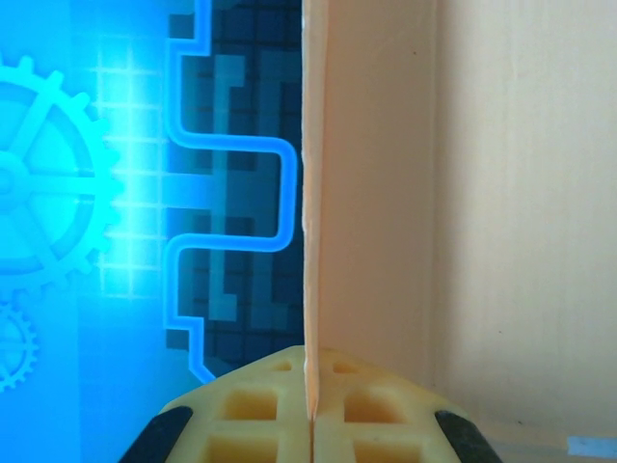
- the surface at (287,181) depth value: 0.435 m.
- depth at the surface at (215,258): 0.448 m.
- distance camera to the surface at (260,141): 0.430 m.
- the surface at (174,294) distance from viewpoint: 0.455 m.
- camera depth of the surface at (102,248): 0.449 m.
